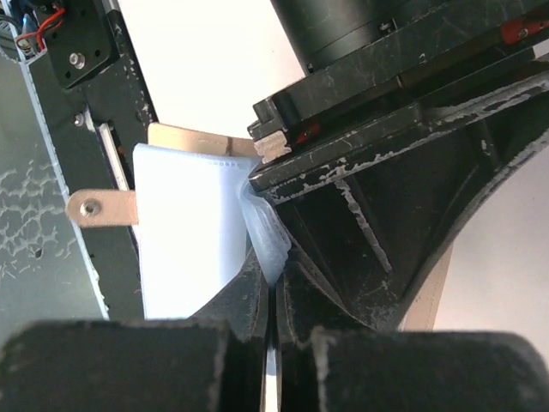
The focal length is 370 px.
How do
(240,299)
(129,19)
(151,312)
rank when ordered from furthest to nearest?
(129,19), (151,312), (240,299)

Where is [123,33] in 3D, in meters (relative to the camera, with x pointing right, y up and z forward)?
(-0.134, 0.153, 0.325)

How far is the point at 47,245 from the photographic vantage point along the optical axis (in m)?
0.380

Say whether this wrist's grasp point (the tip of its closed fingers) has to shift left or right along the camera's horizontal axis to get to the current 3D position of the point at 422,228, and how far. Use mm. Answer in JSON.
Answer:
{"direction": "right", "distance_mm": 48}

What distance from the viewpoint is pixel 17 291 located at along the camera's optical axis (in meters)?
0.405

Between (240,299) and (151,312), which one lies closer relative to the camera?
(240,299)

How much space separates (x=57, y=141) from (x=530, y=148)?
39.0 cm

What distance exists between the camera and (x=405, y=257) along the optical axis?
12.2cm

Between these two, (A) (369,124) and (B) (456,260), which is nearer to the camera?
(A) (369,124)

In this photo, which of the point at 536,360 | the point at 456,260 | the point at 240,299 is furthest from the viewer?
the point at 456,260

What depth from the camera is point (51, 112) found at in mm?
362

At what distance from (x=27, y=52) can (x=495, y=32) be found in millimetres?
420

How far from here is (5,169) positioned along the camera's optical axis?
1.300ft

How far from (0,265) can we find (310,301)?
45.7 centimetres

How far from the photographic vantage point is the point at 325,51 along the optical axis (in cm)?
10.8

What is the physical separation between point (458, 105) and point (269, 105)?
0.049m

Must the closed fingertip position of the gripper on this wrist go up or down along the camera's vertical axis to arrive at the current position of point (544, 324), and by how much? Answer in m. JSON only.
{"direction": "down", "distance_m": 0.056}

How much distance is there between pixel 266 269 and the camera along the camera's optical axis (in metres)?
0.107

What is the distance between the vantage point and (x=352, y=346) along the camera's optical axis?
0.103 ft

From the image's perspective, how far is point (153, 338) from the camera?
0.105ft

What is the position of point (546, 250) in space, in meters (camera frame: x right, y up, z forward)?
(0.166, -0.027, 0.222)

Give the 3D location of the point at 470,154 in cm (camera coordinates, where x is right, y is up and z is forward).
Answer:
(5.6, 1.5, 10.5)

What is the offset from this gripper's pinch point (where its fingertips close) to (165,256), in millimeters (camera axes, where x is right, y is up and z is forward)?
(-44, -4, 3)

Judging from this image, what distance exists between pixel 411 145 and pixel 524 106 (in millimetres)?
31

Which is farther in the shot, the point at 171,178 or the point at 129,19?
the point at 129,19

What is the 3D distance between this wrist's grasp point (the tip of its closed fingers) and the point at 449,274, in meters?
0.153
